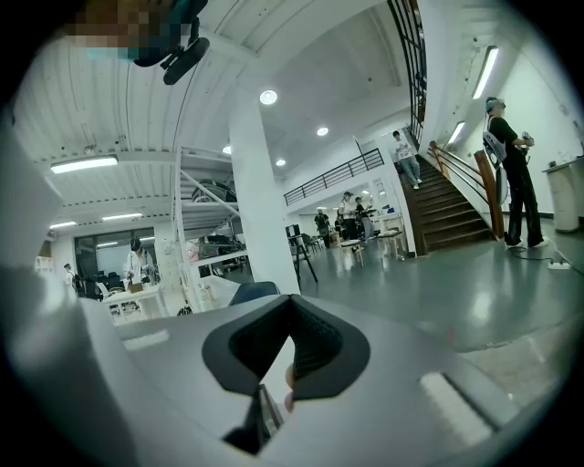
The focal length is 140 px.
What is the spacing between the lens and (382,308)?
1.021 m

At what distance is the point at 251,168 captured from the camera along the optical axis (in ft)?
3.218

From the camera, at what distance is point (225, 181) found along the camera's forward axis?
1524mm

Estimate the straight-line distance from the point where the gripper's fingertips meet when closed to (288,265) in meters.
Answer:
0.956

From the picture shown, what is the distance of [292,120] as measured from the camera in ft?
14.870

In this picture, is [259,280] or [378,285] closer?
[259,280]

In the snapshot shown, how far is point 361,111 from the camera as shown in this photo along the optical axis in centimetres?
429.0

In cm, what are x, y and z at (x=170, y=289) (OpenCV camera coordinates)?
(-424.8, 212.9, 361.9)

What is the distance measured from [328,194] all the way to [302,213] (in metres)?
1.723

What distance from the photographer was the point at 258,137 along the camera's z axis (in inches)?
42.39

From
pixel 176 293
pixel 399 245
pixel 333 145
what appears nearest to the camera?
pixel 399 245

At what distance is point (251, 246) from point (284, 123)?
5531mm

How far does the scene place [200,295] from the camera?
81.1 centimetres

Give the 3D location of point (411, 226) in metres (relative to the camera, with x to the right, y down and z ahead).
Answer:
(1.871, -0.028, 1.761)

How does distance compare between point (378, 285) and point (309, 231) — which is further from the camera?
point (309, 231)

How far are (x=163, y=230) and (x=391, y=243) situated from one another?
6.794 m

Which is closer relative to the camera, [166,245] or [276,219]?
[276,219]

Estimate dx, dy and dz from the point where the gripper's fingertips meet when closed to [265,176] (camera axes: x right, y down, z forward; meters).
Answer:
(-0.204, -0.468, 0.944)

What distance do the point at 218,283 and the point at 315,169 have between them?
6.794m

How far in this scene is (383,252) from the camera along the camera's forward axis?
254.2 centimetres

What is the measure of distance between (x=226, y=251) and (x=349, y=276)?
5.837ft

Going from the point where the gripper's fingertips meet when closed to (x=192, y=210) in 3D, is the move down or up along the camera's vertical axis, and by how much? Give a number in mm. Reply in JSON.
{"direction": "up", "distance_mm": 201}

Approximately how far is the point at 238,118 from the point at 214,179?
0.709m

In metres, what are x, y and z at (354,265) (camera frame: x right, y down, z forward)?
(1.172, 0.708, 2.427)

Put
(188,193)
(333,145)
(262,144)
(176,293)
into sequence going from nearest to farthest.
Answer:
(262,144) < (188,193) < (176,293) < (333,145)

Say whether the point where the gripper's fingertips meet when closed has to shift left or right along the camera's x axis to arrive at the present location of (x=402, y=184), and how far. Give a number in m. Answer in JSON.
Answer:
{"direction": "right", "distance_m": 1.759}

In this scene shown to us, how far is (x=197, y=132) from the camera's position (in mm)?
1640
